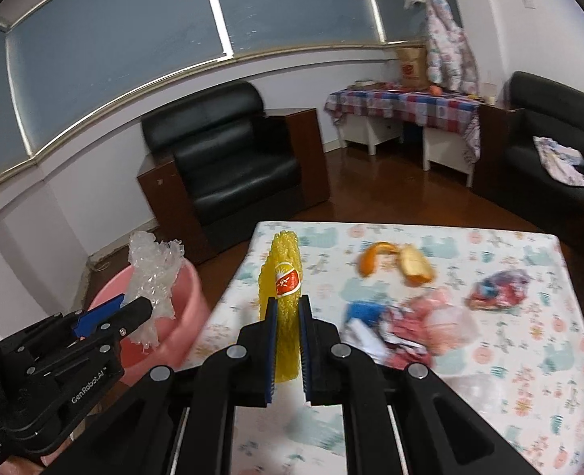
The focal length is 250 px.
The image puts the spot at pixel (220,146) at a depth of 5 feet.
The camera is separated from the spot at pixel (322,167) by 4 feet.
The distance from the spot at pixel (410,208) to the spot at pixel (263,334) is 4 feet.
